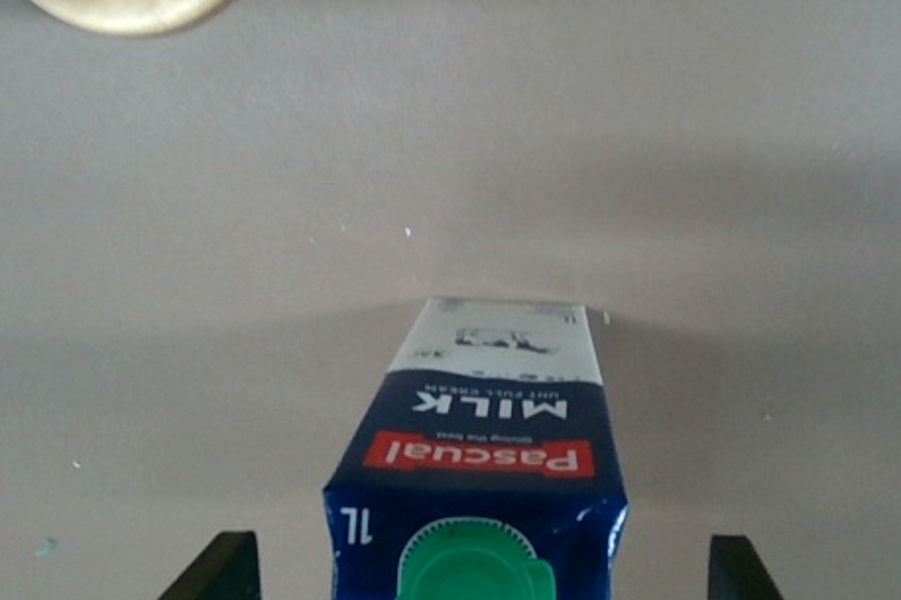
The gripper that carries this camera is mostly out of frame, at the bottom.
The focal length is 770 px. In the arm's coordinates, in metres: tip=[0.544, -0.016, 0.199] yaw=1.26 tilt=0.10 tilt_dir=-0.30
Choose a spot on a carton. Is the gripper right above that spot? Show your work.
Carton: at (475, 498)
Where the gripper would land: (484, 570)
Offset right in the image ≈ -0.003 m
Offset up in the image ≈ 0.010 m
Image right, in the arm's axes = (cos(yaw), sin(yaw)) = (cos(1.26), sin(1.26)) = (0.306, 0.952)
Image up, in the arm's axes = (-sin(yaw), cos(yaw)) = (-0.952, 0.306)
Move = offset right · image right + offset up · image up = -0.003 · (0.306, 0.952) + 0.010 · (-0.952, 0.306) = (-0.010, 0.000) m
Target = tip + move = (0.544, -0.016) + (-0.010, 0.000) = (0.534, -0.016) m
Length of the move = √((-0.010)² + 0.000²) = 0.010 m
Lined up (within 0.02 m)? 0.010 < 0.02, so yes
